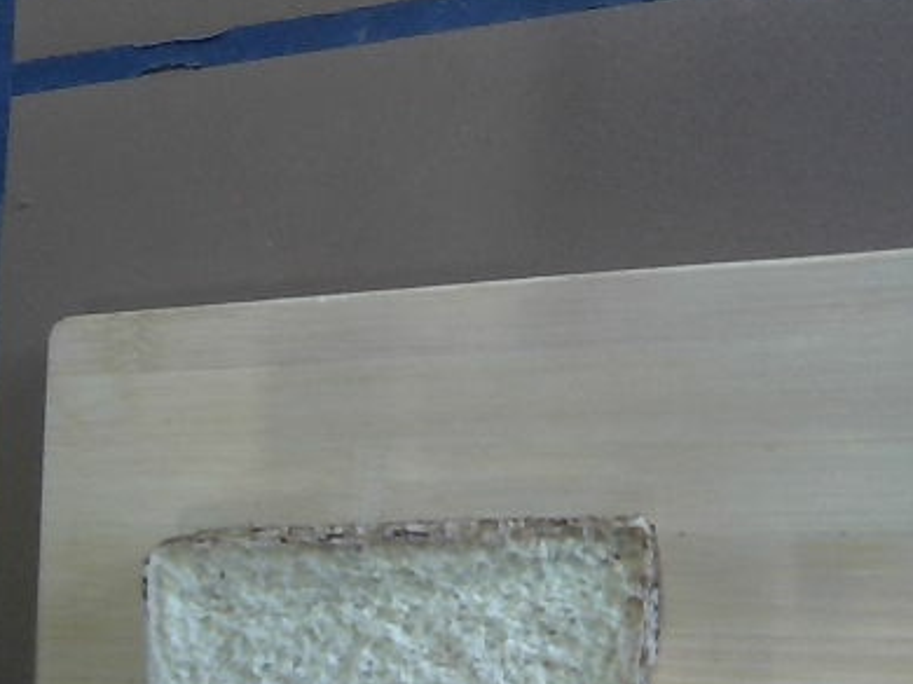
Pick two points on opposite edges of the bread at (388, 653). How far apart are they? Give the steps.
Real span ≈ 10.6 cm
Edges: (148, 653), (654, 653)
Span in the image = 654 - 148 = 506 px
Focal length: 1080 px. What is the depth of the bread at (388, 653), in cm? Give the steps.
Distance from the camera = focal length · real span / span in the image = 1080 · 10.6 / 506 = 22.6 cm
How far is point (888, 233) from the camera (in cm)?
23.2
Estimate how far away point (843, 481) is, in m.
0.214
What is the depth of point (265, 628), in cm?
22.8
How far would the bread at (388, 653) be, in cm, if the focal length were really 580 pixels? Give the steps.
Distance from the camera = focal length · real span / span in the image = 580 · 10.6 / 506 = 12.2 cm
